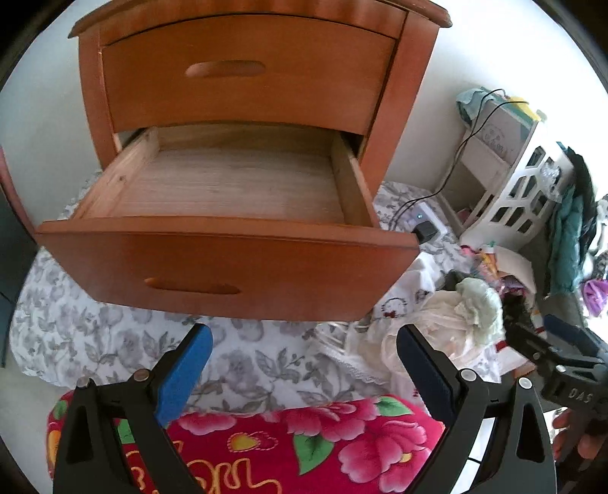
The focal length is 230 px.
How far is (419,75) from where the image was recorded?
0.623 feet

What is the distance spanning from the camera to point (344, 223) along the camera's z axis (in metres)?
0.308

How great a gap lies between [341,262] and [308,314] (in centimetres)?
9.9

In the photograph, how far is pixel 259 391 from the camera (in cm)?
31.1

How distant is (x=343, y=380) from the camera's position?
33.9 centimetres

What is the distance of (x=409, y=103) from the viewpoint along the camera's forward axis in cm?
22.5

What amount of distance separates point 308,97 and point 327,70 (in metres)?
0.043

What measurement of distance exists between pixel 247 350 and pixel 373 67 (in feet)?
1.423

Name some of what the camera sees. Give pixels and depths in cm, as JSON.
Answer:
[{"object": "red floral blanket", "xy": [304, 445], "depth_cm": 13.6}]

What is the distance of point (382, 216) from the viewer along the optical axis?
58.8cm

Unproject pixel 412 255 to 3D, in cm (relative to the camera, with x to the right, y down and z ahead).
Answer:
(8.6, -0.3, 17.1)

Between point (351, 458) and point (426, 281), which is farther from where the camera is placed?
point (426, 281)

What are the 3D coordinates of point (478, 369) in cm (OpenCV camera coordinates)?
(38.7, 24.2, 36.3)

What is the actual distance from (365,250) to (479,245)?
25.97 inches

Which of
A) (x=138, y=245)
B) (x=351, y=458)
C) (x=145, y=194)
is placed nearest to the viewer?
(x=351, y=458)

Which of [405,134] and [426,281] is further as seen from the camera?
[405,134]

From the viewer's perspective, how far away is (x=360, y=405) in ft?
0.631

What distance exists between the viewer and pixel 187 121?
239mm
